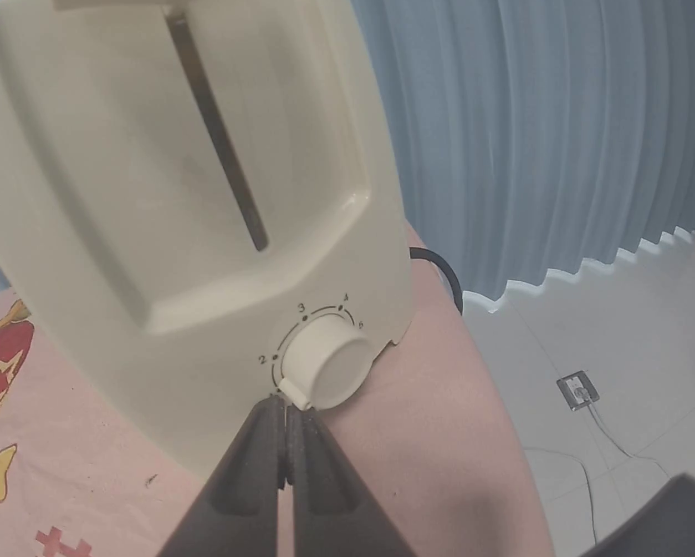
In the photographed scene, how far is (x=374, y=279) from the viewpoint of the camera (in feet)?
0.386

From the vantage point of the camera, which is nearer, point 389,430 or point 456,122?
point 389,430

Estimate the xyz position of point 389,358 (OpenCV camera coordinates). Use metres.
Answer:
(0.021, 0.038, 0.136)

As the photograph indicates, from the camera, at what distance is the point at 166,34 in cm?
4.6

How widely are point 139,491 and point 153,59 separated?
0.535 ft

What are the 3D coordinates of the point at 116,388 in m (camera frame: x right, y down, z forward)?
(-0.059, 0.031, 0.058)

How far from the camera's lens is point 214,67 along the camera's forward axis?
0.058m

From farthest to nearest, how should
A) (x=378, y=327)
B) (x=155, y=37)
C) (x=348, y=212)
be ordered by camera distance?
(x=378, y=327) > (x=348, y=212) > (x=155, y=37)

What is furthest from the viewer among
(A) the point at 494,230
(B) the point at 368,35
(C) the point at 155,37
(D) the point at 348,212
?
(A) the point at 494,230

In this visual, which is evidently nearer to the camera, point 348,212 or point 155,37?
point 155,37

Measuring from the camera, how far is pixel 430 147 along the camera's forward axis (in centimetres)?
79.4

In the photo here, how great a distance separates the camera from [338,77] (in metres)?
0.077

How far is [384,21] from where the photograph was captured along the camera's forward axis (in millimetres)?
569

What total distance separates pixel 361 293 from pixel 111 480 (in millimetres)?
148

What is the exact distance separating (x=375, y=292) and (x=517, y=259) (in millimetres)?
1155

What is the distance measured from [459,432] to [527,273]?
122.4 cm

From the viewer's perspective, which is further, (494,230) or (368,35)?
(494,230)

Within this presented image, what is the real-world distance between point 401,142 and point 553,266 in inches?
33.00

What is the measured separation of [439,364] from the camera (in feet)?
0.426

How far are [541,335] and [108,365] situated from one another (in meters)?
1.247

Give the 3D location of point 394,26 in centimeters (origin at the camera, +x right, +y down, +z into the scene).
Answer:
(15.3, -63.5, 58.5)

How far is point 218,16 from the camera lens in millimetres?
53

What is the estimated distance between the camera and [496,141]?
0.799 metres
